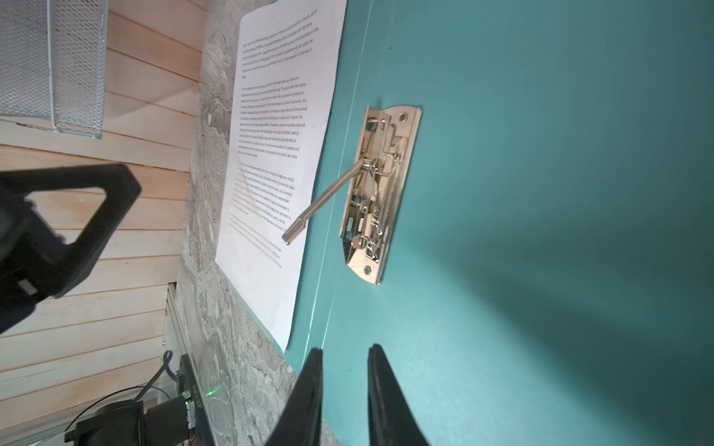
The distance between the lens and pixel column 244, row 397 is 29 cm.
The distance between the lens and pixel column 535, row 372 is 10 cm.
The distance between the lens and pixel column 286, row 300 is 22 cm.
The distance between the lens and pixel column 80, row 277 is 13 cm.
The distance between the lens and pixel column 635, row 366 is 8 cm.
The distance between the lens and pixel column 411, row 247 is 14 cm.
